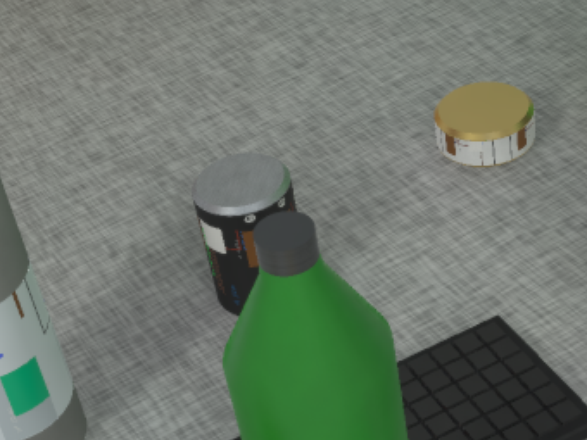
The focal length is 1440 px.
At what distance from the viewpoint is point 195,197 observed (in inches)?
41.77

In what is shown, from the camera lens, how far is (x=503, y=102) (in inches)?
48.22

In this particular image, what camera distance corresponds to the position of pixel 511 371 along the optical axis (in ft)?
3.291

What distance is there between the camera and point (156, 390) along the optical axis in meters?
1.064

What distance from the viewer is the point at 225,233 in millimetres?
1054

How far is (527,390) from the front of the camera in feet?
3.237

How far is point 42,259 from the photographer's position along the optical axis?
1.208 meters

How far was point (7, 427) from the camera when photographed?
0.978 metres
